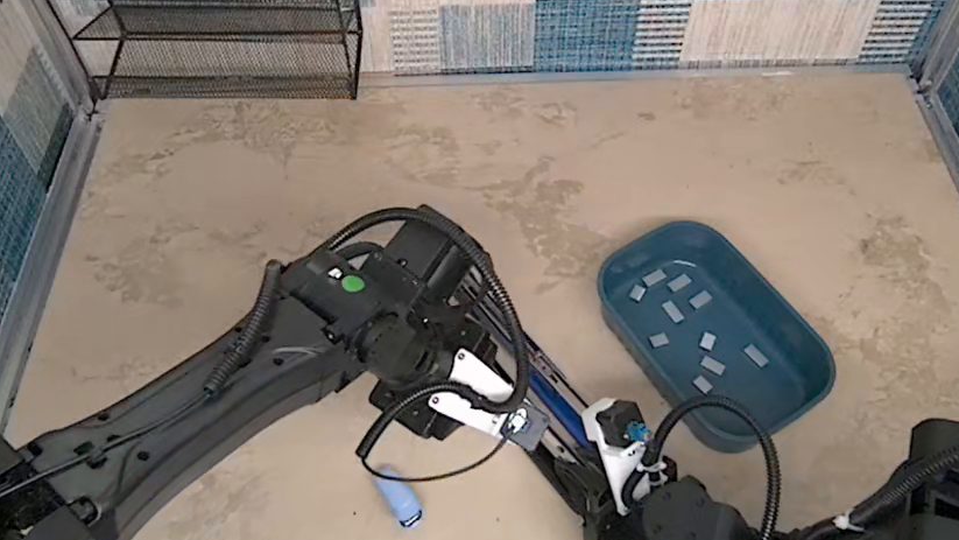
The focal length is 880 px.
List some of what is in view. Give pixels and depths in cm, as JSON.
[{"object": "teal plastic tray", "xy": [705, 318], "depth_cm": 99.3}]
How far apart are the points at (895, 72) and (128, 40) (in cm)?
106.6
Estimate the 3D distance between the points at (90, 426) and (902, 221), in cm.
94.6
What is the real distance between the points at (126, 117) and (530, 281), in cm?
61.0
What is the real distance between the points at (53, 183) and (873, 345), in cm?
104.5
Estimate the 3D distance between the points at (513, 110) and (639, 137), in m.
0.173
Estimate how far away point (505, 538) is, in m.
0.854
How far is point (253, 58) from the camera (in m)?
1.238
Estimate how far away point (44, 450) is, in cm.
45.1
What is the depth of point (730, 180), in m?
1.123
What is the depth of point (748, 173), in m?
1.129
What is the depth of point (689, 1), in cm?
119.1
